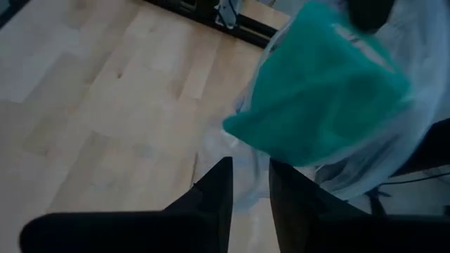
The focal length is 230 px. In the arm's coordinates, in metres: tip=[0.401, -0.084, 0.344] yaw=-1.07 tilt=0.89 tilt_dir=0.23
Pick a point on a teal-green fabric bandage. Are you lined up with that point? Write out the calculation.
Teal-green fabric bandage: pixel (316, 98)
Going straight down, the gripper lands at: (248, 166)
Offset right in the image ~ 0.012 m
Offset up in the image ~ 0.016 m
Image right, in the arm's axes = (cos(yaw), sin(yaw)) = (cos(-1.07), sin(-1.07)) = (0.480, -0.877)
Image up, in the arm's axes = (-sin(yaw), cos(yaw)) = (0.877, 0.480)
Move = offset right * image right + offset up * image up = 0.012 * (0.480, -0.877) + 0.016 * (0.877, 0.480) = (0.020, -0.003) m
Goal = tip + move = (0.401, -0.084) + (0.020, -0.003) = (0.421, -0.087) m
Distance to move = sqrt(0.020**2 + (-0.003)**2) = 0.02022 m
Lined up (within 0.02 m)? 0.02022 >= 0.02, so no
